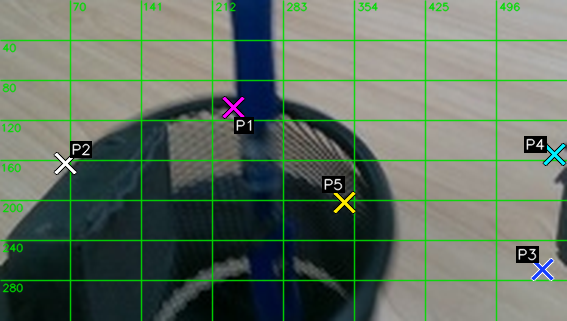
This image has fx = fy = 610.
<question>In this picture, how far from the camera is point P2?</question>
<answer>30.6 cm</answer>
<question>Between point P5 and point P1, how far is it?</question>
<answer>4.3 cm</answer>
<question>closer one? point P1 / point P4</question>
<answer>point P1</answer>
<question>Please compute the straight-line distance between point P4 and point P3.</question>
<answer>6.4 cm</answer>
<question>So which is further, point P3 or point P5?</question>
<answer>point P3</answer>
